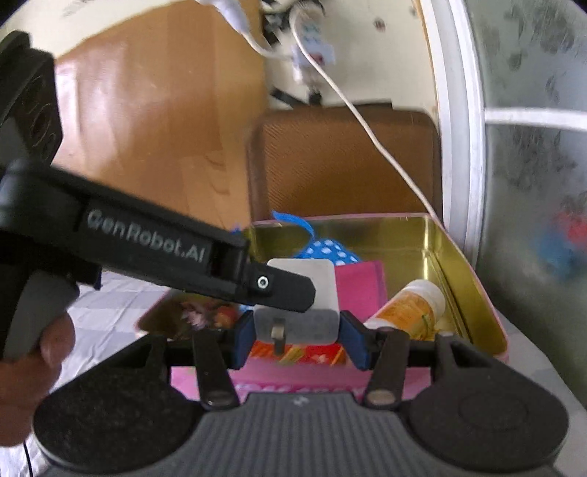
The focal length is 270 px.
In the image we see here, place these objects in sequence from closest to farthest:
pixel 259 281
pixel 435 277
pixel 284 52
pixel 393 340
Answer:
pixel 393 340 < pixel 259 281 < pixel 435 277 < pixel 284 52

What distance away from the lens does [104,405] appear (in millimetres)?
44

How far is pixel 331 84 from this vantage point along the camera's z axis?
31.3 cm

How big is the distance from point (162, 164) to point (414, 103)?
0.471 metres

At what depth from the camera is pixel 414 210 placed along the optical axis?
46.8 cm

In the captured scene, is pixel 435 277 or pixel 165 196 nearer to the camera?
pixel 435 277

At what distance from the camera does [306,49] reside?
321 mm

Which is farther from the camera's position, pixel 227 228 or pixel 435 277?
pixel 227 228

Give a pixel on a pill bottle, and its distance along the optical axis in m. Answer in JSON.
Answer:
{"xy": [407, 310], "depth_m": 0.208}

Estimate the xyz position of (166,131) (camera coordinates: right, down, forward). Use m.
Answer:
(-0.234, -0.213, 0.405)

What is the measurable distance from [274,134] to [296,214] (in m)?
0.141

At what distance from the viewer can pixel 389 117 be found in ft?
1.347

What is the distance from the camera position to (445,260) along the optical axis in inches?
12.18

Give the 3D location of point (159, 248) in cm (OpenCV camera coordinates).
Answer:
(-4.7, -0.2, 8.3)

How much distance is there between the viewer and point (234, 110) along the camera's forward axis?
40.2cm

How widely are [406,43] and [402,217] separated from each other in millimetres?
343

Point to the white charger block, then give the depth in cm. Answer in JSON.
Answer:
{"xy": [324, 298], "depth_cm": 12.8}

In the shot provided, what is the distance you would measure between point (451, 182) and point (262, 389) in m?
0.471

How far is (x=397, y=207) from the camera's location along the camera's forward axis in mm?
465
